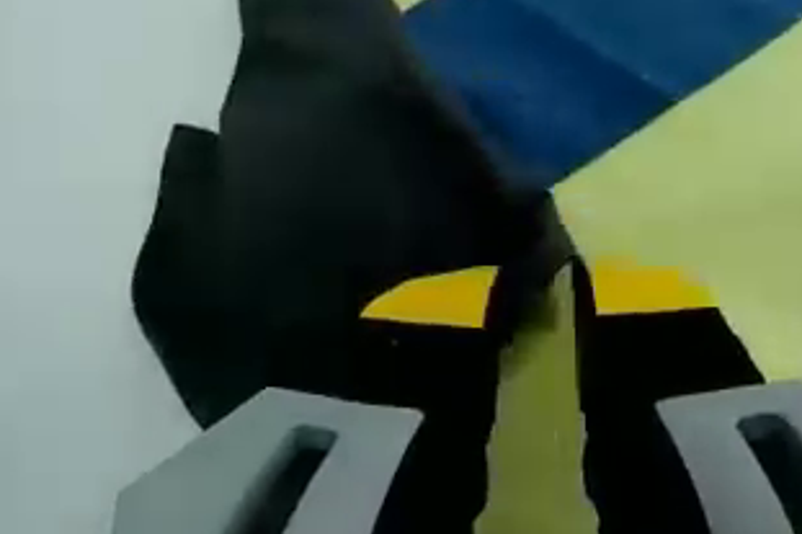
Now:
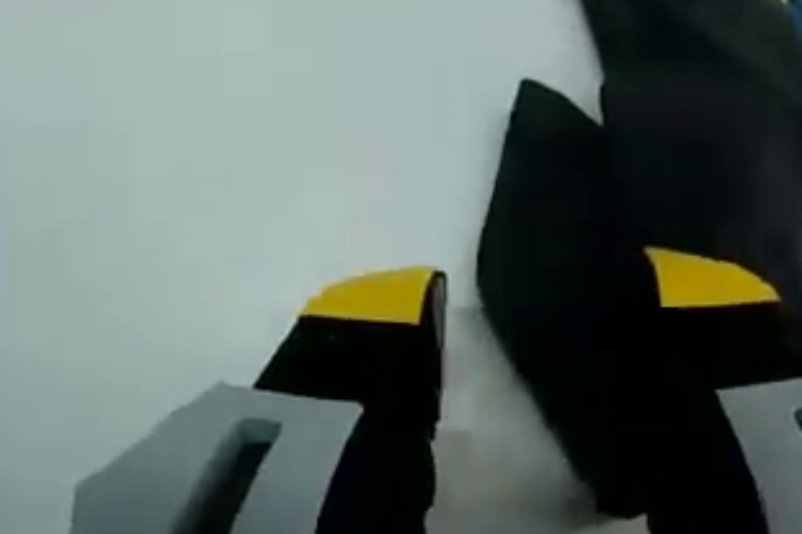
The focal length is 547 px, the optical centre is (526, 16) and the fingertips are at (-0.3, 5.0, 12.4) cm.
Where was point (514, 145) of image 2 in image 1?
[162, 193]
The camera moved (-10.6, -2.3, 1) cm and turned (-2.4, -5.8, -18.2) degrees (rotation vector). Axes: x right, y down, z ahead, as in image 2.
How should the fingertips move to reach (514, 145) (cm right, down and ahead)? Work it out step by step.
In image 1: (162, 193)
Lens distortion: too large to triangulate
Depth ≈ 14.5 cm
Right of the camera = (x − centre x) × depth / focal length = (514 − 526) × 14.5 / 547 = -0.3 cm
Down from the camera = (y − centre y) × depth / focal length = (145 − 16) × 14.5 / 547 = 3.4 cm
Offset = (right, down, depth) − fingertips = (-0.3, 3.4, 14.5) − (-0.3, 5.0, 12.4) = (0.0, -1.6, 2.1) cm
Is that point where the fingertips would close? no
